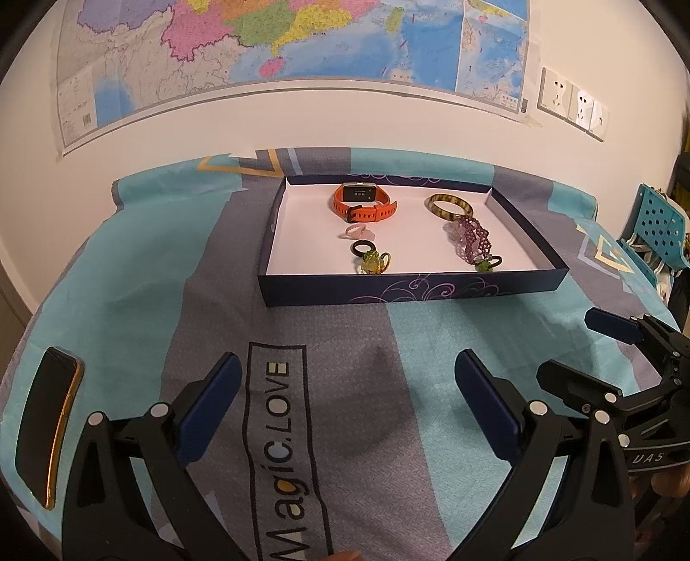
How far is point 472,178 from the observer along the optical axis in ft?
1.282

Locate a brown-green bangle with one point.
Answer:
(450, 205)

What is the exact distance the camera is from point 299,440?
126 mm

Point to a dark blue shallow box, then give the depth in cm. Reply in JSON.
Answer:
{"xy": [414, 294], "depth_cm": 20.2}

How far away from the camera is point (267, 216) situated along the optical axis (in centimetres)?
28.9

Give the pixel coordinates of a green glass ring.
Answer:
(376, 262)

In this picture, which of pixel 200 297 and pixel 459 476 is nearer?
pixel 459 476

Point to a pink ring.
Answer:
(359, 232)

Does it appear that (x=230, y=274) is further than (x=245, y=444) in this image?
Yes

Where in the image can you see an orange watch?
(365, 201)

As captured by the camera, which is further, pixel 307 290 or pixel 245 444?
pixel 307 290

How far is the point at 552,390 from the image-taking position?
0.333 ft

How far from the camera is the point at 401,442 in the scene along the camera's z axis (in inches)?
5.07

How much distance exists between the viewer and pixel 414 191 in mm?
335

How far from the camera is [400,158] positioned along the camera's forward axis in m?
0.373

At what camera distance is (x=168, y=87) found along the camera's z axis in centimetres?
25.9

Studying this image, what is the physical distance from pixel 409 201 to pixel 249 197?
0.687 feet

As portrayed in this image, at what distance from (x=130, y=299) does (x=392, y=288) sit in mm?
236

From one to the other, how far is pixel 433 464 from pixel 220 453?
4.75 inches

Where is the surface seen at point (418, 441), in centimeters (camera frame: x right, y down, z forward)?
(4.2, 9.4, 12.9)

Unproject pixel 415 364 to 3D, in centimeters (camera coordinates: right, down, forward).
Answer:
(4.6, 5.8, 16.8)

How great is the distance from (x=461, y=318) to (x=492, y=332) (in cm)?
2.9

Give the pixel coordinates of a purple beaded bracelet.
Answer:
(472,240)
